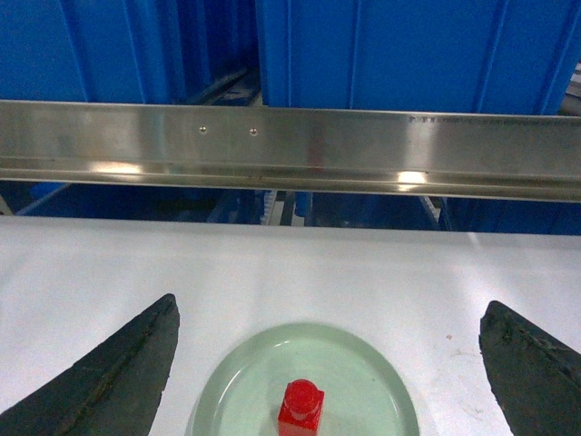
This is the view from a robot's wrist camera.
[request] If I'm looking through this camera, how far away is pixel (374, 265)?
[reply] 17.7 inches
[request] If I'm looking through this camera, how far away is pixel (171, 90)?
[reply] 15.5 inches
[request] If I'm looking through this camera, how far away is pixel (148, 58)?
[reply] 14.4 inches
